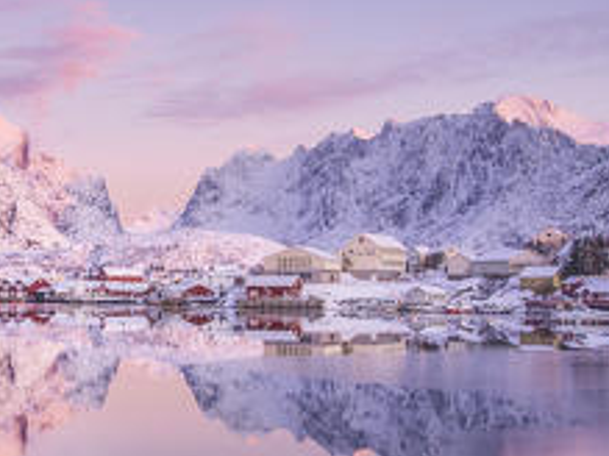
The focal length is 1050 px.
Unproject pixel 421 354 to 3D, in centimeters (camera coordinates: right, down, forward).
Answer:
(524, 596, 5047)

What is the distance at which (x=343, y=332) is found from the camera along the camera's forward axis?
69.2m

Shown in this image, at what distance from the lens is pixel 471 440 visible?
24.6 meters

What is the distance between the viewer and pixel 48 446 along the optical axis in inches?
903

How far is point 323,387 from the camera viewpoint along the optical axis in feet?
115

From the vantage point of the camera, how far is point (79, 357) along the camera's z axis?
47.1m

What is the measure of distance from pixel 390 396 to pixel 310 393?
2490 millimetres

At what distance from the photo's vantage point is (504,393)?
34.2 m

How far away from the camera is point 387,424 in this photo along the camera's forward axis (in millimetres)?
26782

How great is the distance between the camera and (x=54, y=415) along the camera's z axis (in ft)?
91.2

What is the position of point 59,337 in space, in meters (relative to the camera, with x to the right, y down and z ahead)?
(-14.58, 6.62, 61.20)

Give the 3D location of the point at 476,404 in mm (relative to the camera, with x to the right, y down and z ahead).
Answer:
(4777, 5088, 31197)

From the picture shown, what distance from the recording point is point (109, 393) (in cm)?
3331
